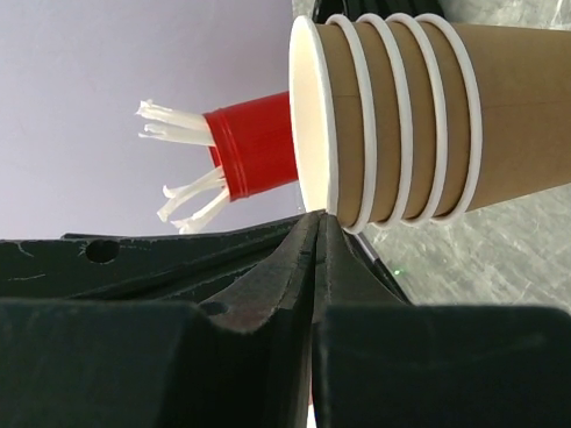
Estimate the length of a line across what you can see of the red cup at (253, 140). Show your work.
Real size ≈ 10.1 cm
Opposite edges: (244, 102), (266, 190)
Size in the image = √((266 - 244)² + (190 - 102)²) = 91 px
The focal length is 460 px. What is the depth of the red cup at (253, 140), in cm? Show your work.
Depth = focal length × real size / size in the image = 460 × 10.1 / 91 = 51.1 cm
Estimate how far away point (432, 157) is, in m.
0.157
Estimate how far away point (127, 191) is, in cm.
67.8
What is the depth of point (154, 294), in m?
0.138
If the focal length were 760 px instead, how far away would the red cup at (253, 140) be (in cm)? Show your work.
Depth = focal length × real size / size in the image = 760 × 10.1 / 91 = 84.4 cm
